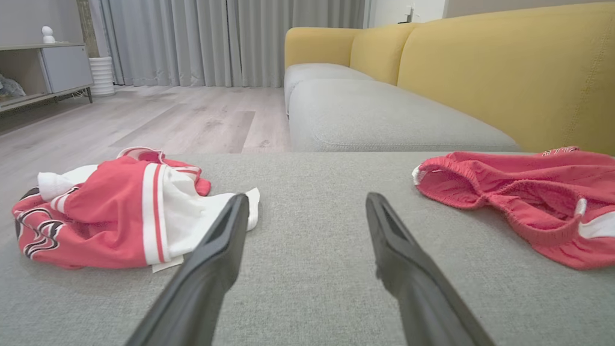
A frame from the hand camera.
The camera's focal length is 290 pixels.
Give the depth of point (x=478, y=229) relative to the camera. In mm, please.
296
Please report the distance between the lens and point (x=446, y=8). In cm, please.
178.8
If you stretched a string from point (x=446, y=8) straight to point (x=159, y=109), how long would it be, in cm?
225.3
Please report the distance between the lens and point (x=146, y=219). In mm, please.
241
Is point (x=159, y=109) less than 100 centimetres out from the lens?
No.
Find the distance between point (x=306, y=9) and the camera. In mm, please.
3507
